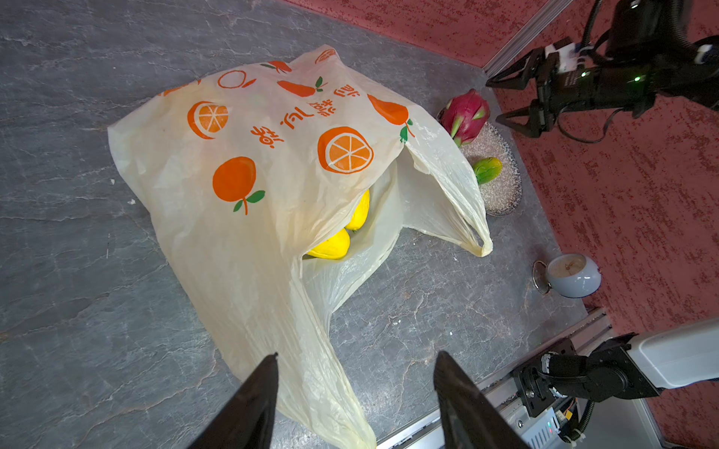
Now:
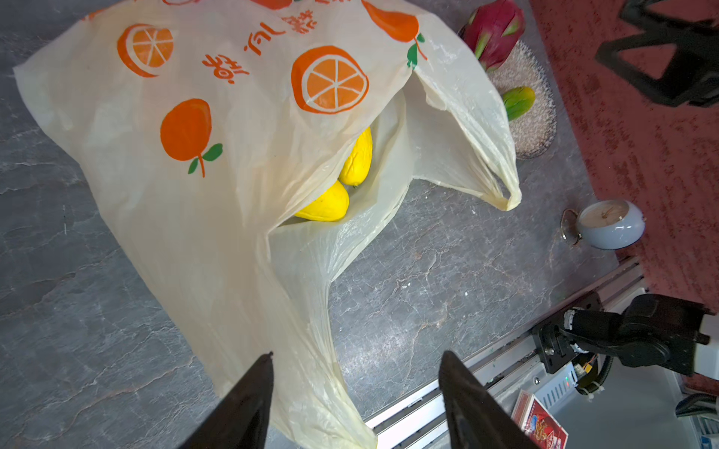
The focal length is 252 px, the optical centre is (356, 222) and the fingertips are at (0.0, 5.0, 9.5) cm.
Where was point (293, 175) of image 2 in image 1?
[320, 215]
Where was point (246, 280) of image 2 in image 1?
[280, 292]
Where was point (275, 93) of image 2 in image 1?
[304, 156]
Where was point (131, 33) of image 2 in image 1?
[198, 107]
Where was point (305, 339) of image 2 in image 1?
[324, 341]
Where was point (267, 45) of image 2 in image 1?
[299, 122]
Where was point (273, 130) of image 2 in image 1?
[302, 182]
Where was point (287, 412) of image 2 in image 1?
[308, 399]
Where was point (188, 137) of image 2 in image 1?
[235, 184]
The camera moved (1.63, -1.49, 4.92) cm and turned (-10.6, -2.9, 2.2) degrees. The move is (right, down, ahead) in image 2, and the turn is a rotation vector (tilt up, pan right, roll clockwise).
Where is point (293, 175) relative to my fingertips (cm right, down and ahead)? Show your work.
Match in image 1: (320, 215)
Lens distortion: small
With the camera's turn undone = (320, 215) rotated by (10.6, 2.9, -2.2) degrees = (331, 169)
Disparity in x = 331 - 293 = 38 px
Pixels from centre = 331 - 356 = -25 px
Depth = (focal length * move right - pixels from centre * move ahead) / disparity = (252 * 1.63 - (-25) * 4.92) / 38 = (410.76 - (-123)) / 38 = 533.76 / 38 = 14.0 cm
Right of the camera = (x - centre x) * depth / focal length = (293 - 356) * 14.0 / 252 = -3.5 cm
Down from the camera = (y - centre y) * depth / focal length = (175 - 222) * 14.0 / 252 = -2.6 cm
From the fingertips = (right, down, depth) - fingertips = (-3.5, -2.6, 14.0) - (0.0, 5.0, 9.5) = (-3.5, -7.6, 4.5) cm
Between the fingers? no
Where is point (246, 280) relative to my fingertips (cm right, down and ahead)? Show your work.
Match in image 1: (280, 292)
Lens distortion: small
With the camera's turn undone = (280, 292) rotated by (10.6, 2.9, -2.2) degrees = (298, 246)
Disparity in x = 298 - 246 = 52 px
Pixels from centre = 298 - 356 = -58 px
Depth = (focal length * move right - pixels from centre * move ahead) / disparity = (252 * 1.63 - (-58) * 4.92) / 52 = (410.76 - (-285.36)) / 52 = 696.12 / 52 = 13.4 cm
Right of the camera: about -5.9 cm
Down from the camera: about 2.9 cm
From the fingertips = (right, down, depth) - fingertips = (-5.9, 2.9, 13.4) - (0.0, 5.0, 9.5) = (-5.9, -2.1, 3.9) cm
Between the fingers? no
